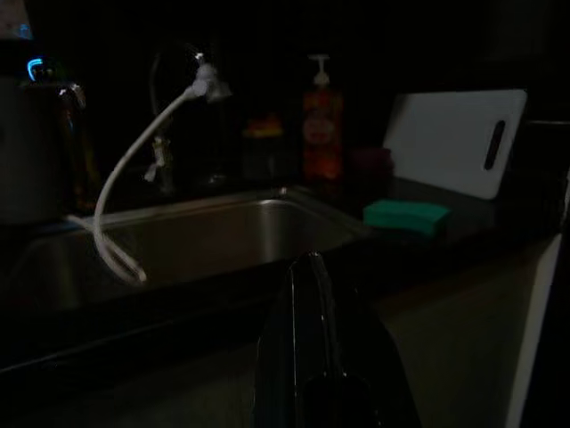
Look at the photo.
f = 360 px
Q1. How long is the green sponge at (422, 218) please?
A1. close to 0.115 m

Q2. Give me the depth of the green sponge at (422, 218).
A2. I'd estimate 0.506 m.

